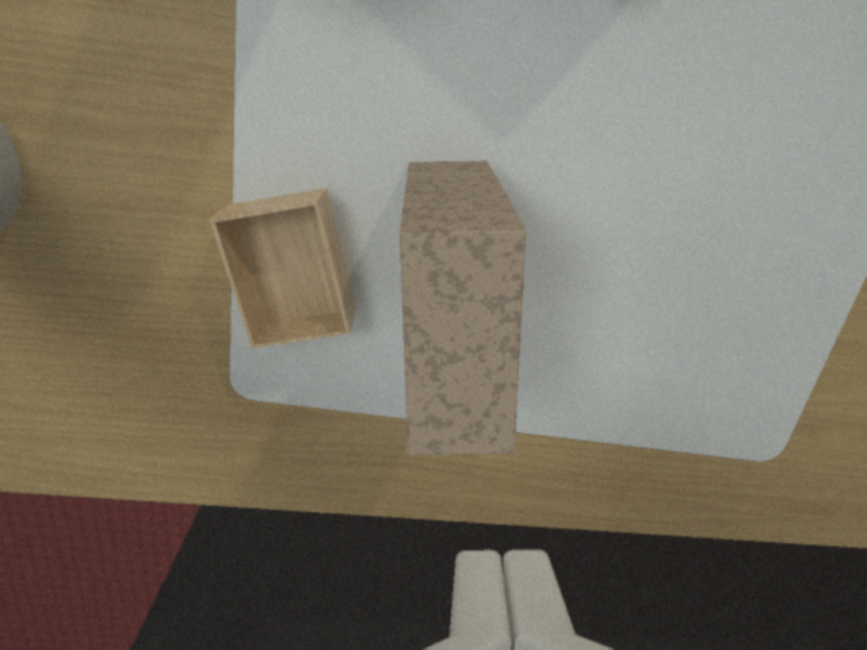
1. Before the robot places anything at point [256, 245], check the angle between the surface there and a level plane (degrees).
0
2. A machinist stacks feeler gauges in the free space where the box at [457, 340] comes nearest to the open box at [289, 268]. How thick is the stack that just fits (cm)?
3.1
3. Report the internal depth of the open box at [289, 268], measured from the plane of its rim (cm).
2.6
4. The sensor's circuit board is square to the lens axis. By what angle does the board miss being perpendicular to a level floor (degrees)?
65
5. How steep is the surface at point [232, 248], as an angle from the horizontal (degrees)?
90
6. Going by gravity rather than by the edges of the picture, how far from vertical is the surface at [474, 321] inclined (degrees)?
90
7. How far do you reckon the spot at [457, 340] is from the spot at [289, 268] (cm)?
15.1
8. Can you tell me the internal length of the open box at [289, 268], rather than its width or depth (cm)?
6.5
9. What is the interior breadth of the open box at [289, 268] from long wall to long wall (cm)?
4.8
